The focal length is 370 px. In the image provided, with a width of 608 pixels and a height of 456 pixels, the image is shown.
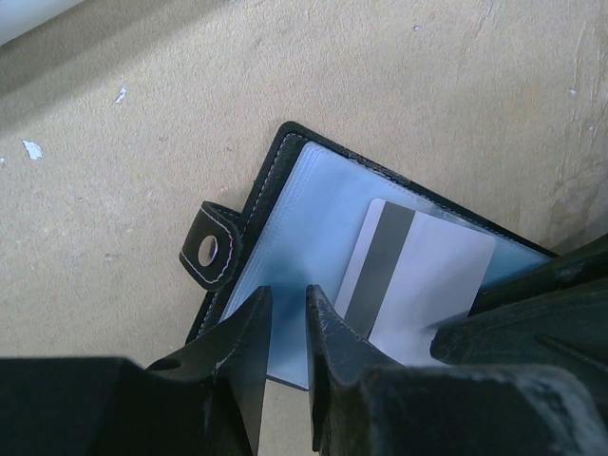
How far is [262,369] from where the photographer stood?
0.364ft

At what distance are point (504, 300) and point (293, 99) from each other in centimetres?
11.8

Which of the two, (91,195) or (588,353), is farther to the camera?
(91,195)

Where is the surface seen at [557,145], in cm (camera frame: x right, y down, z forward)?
(11.5, -3.9, 16.9)

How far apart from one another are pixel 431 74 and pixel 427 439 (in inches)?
6.04

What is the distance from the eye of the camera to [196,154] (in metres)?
0.142

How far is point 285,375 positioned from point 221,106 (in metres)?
0.113

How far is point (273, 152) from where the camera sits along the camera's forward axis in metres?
0.145

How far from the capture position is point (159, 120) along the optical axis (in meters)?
0.137

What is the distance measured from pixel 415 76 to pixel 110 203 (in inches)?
5.16

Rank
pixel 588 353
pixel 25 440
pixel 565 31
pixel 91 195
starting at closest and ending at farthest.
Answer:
pixel 25 440
pixel 588 353
pixel 91 195
pixel 565 31

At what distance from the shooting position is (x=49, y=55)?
0.127 metres

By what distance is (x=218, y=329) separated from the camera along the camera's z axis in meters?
0.096

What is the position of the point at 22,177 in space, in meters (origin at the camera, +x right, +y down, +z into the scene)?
(-0.104, -0.020, 0.133)

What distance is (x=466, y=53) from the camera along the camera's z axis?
15.3cm

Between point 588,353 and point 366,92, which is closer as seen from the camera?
point 588,353

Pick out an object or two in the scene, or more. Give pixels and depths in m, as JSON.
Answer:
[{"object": "white credit card", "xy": [427, 275], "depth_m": 0.156}, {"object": "snap", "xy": [211, 251], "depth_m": 0.140}]

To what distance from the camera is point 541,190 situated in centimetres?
17.2
